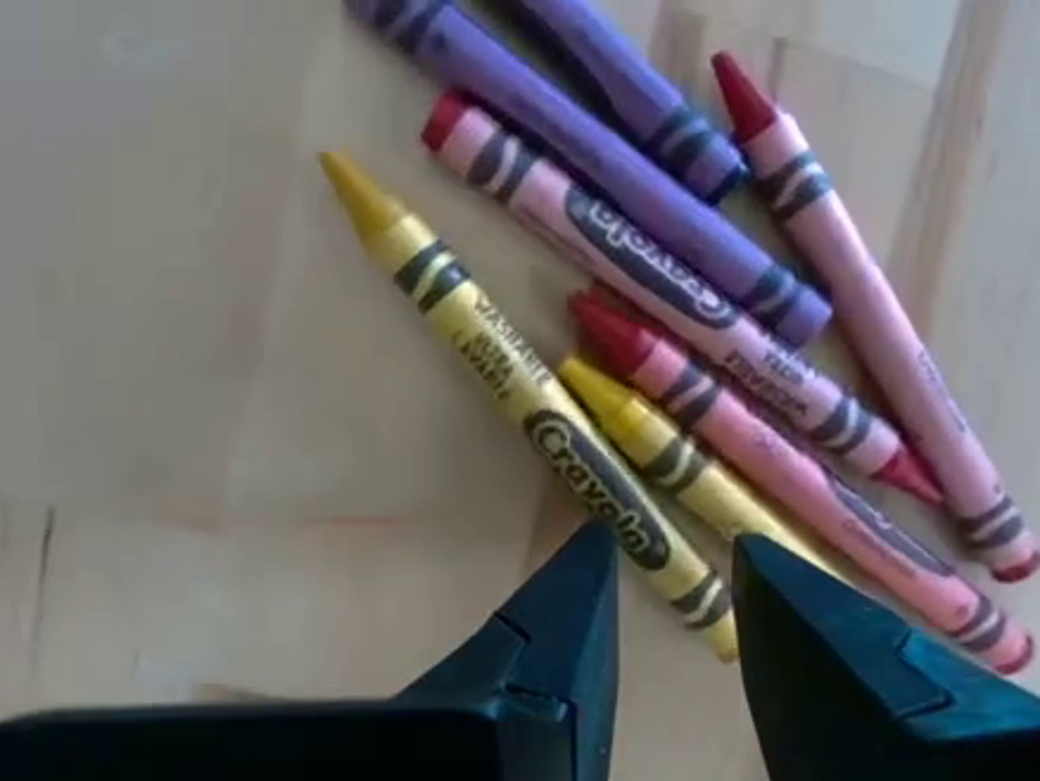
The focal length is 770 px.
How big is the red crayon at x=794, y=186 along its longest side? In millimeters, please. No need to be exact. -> ~93 mm
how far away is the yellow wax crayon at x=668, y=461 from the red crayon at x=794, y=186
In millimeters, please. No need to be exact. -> ~44 mm
